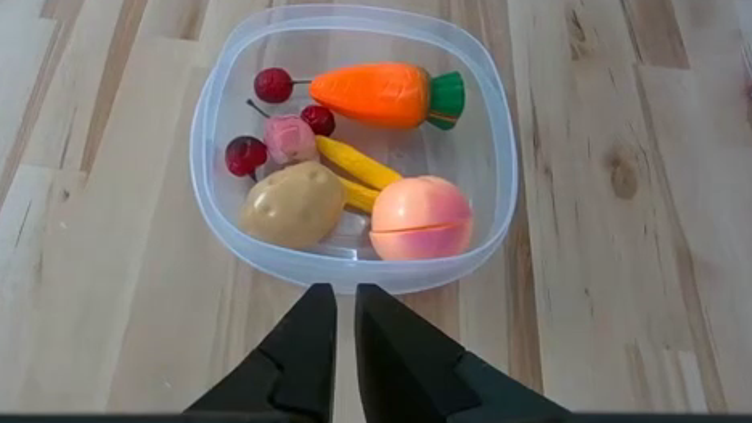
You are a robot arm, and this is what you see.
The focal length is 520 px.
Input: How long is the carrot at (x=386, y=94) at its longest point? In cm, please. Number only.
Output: 9.0
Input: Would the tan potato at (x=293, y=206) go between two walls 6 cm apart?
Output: yep
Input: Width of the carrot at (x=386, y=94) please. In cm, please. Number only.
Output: 3.7
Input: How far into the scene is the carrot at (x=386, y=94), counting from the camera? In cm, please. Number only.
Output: 30.3
